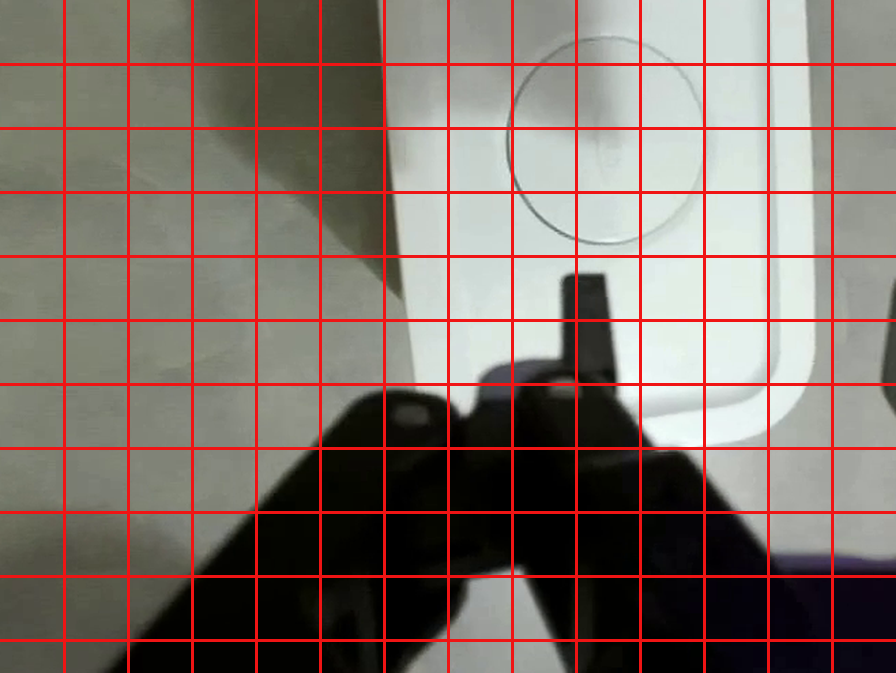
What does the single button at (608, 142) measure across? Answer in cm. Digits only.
4.9
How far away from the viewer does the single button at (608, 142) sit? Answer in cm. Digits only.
24.1
